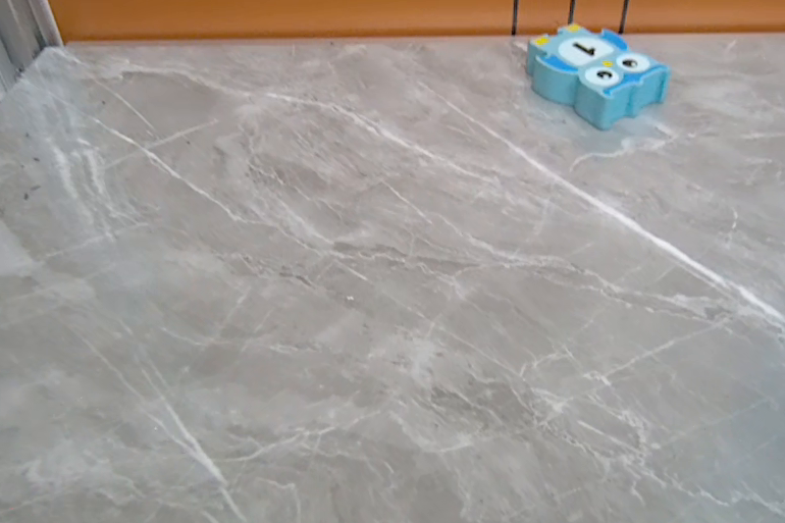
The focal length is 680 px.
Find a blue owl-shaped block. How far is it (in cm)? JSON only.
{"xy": [585, 69], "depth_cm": 37.1}
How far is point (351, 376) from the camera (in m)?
0.253
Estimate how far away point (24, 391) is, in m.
0.251
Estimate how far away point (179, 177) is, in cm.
34.0
